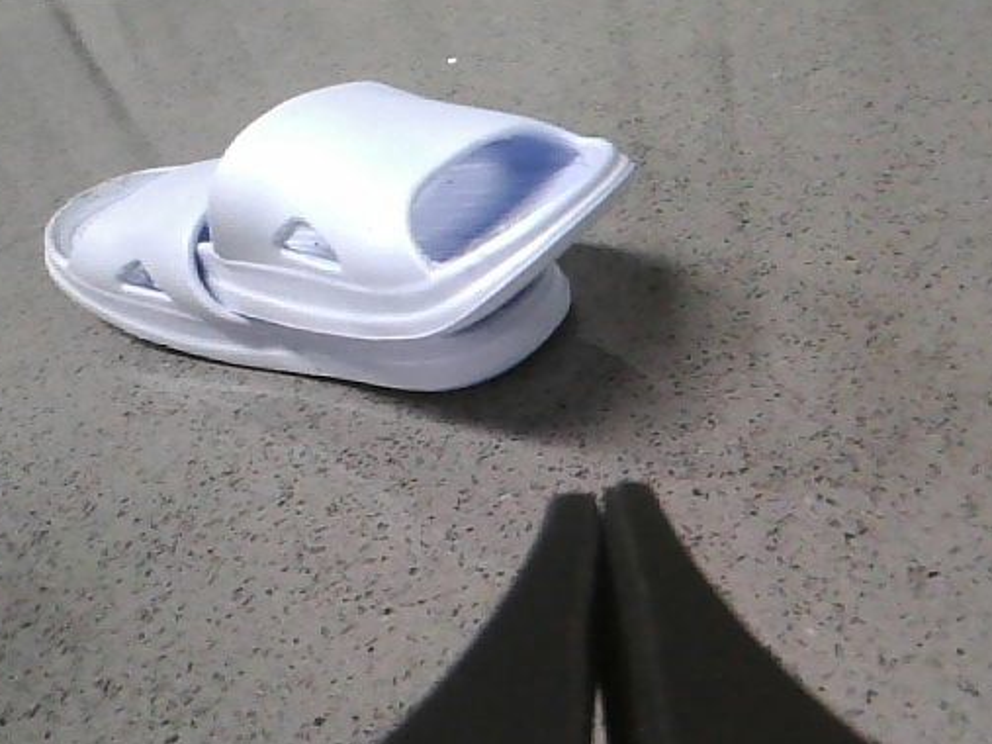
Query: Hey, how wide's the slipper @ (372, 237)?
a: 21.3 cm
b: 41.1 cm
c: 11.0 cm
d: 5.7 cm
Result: c
